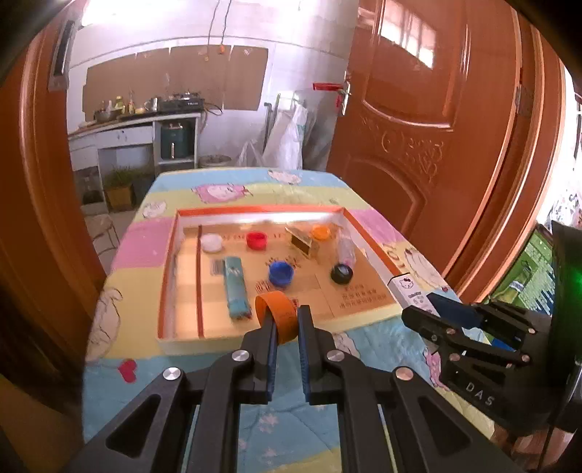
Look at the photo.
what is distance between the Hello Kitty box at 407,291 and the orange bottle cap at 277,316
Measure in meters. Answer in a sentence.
The straight-line distance between the Hello Kitty box at 407,291 and the orange bottle cap at 277,316 is 0.128m.

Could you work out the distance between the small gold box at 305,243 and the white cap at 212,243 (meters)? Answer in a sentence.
Between the small gold box at 305,243 and the white cap at 212,243, the distance is 0.128m.

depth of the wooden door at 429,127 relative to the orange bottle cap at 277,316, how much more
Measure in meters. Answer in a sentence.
Behind the orange bottle cap at 277,316, at a greater camera distance, sits the wooden door at 429,127, by 0.420m.

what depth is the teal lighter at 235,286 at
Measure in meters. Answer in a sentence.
In camera coordinates, the teal lighter at 235,286 has a depth of 0.242m.

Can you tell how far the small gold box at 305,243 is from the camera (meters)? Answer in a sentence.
Along the camera's viewing axis, the small gold box at 305,243 is 0.313m out.

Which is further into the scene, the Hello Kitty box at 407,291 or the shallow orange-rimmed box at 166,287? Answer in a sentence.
Of the two, the Hello Kitty box at 407,291 and the shallow orange-rimmed box at 166,287, the farther is the shallow orange-rimmed box.

